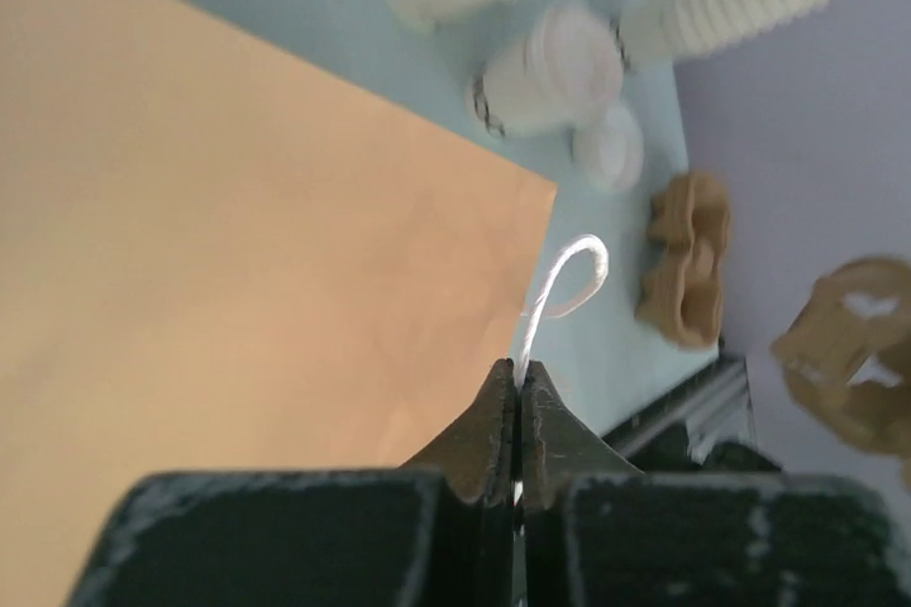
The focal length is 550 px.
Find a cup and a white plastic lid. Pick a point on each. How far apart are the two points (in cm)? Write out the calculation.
Cup: pixel (547, 87), depth ≈ 40.9 cm
White plastic lid: pixel (606, 144), depth ≈ 58.3 cm
Gap across the image ≈ 7.1 cm
Depth gap = 58.3 - 40.9 = 17.4 cm
Straight-line distance = √(gap across the image² + depth gap²) = √(7.1² + 17.4²) = 18.8 cm
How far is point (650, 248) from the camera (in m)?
0.691
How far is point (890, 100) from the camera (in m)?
0.646
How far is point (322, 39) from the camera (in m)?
0.393
